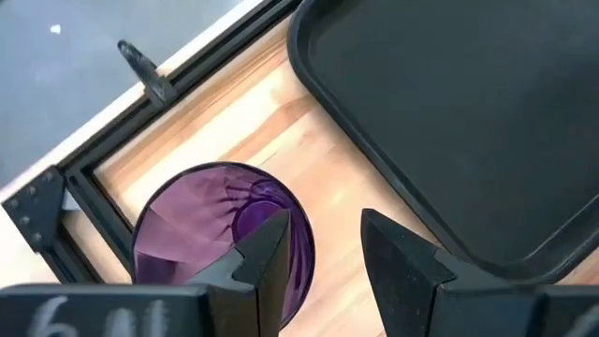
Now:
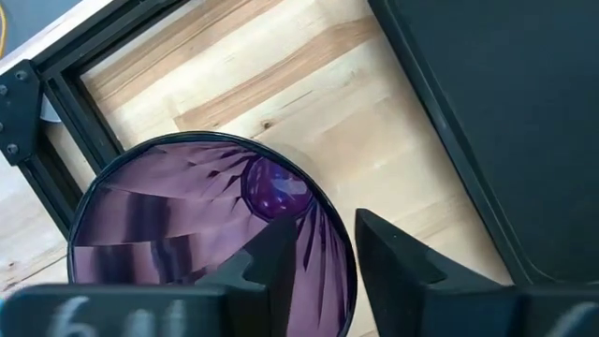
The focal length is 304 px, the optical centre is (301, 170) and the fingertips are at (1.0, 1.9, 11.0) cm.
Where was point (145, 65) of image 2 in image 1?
[145, 155]
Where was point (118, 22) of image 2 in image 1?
[125, 127]
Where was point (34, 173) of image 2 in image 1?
[53, 257]
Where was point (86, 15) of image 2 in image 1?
[100, 126]
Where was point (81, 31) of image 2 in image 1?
[96, 137]
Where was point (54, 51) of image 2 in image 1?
[75, 154]
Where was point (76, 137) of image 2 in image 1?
[92, 219]
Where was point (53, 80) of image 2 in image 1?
[74, 176]
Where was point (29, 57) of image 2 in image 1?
[55, 162]
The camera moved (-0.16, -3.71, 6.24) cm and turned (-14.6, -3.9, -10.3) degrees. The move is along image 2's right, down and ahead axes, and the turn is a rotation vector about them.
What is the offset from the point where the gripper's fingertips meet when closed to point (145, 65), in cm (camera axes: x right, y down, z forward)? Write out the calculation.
In image 1: (145, 155)
Lens distortion: small
Corrected for the turn = (145, 155) rotated by (14.6, 3.9, 10.3) degrees = (175, 50)
Disparity in x = 175 - 145 = 30 px
Pixels from centre = 175 - 301 = -126 px
Depth = (focal length * move right - pixels from centre * move ahead) / disparity = (304 * (-0.16) - (-126) * 6.24) / 30 = (-48.64 - (-786.24)) / 30 = 737.6 / 30 = 24.6 cm
Right of the camera: about -12.8 cm
Down from the camera: about -8.6 cm
Offset = (right, down, depth) - fingertips = (-12.8, -8.6, 24.6) - (1.0, 1.9, 11.0) = (-13.8, -10.5, 13.6) cm
Would closing now pinch that exact spot? no
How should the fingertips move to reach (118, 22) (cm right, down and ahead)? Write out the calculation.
In image 1: (125, 127)
Lens distortion: small
Corrected for the turn = (125, 127) rotated by (14.6, 3.9, 10.3) degrees = (156, 15)
Disparity in x = 156 - 118 = 38 px
Pixels from centre = 156 - 301 = -145 px
Depth = (focal length * move right - pixels from centre * move ahead) / disparity = (304 * (-0.16) - (-145) * 6.24) / 38 = (-48.64 - (-904.8)) / 38 = 856.16 / 38 = 22.5 cm
Right of the camera: about -13.8 cm
Down from the camera: about -11.1 cm
Offset = (right, down, depth) - fingertips = (-13.8, -11.1, 22.5) - (1.0, 1.9, 11.0) = (-14.8, -13.0, 11.5) cm
Would closing now pinch that exact spot? no
